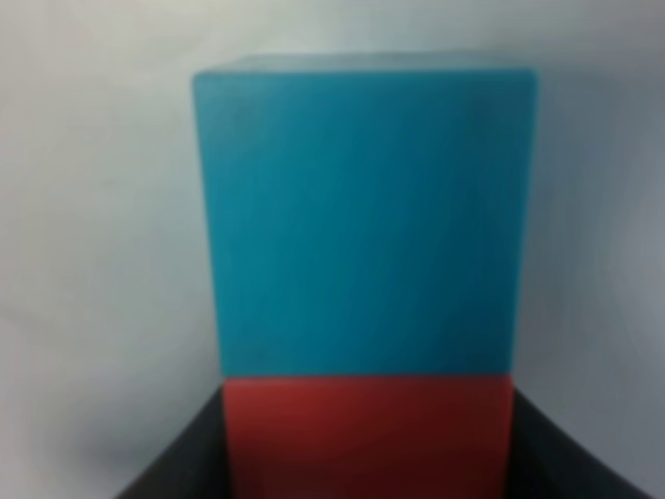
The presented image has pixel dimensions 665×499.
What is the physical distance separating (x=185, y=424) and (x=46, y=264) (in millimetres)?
45

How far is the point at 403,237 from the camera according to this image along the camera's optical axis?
0.089 meters

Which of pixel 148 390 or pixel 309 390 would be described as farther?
pixel 148 390

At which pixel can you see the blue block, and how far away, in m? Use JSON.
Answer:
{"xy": [364, 218], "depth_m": 0.088}

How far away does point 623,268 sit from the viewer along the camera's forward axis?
0.422 ft

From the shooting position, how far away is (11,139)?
0.118 m

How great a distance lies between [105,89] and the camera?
115 mm

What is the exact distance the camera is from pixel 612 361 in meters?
0.136

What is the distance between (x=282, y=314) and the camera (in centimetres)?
9.4

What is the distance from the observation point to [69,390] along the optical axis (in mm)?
133

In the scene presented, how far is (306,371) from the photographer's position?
0.098 m

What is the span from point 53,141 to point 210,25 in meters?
0.036

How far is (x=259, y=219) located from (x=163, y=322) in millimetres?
51

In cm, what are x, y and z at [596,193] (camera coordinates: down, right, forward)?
(-1.1, 5.1, 12.3)

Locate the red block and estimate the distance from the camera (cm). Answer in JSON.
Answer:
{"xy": [369, 438], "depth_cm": 10.2}

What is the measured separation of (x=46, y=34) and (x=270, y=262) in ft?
0.198

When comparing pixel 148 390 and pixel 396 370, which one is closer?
pixel 396 370

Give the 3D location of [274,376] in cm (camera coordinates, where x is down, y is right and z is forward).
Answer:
(2.0, -0.9, 9.8)

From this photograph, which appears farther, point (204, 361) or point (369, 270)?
point (204, 361)
